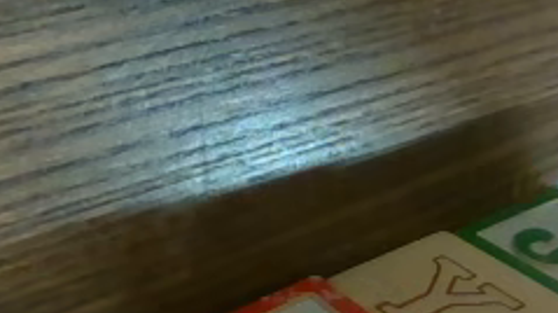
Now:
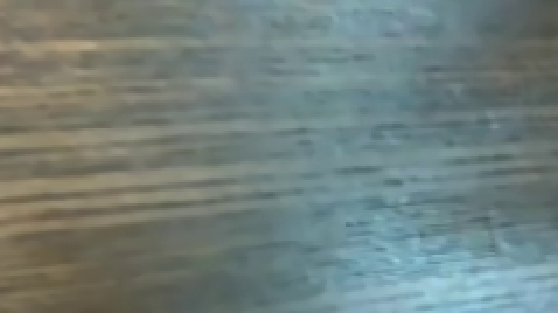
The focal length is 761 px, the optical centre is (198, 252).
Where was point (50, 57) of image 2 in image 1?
out of view
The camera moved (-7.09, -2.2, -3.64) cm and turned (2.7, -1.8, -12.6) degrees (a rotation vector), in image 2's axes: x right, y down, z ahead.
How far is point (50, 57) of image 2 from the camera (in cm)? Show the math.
Match in image 1: out of view, so can't triangulate
Estimated depth ≈ 6.7 cm
